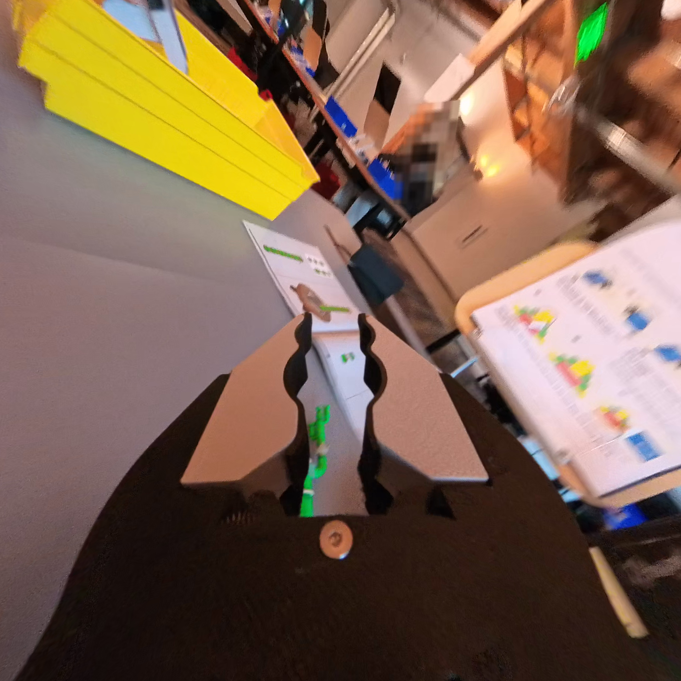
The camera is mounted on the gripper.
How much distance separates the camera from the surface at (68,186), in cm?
23.1 cm.

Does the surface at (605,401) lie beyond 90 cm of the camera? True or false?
false

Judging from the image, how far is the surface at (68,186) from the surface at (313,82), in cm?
roughly 367.6 cm

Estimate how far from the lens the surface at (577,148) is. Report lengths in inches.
Close to 175.8 in.

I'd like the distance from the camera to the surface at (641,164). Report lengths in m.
3.248 m from the camera.

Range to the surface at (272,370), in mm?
It's roughly 95 mm from the lens.

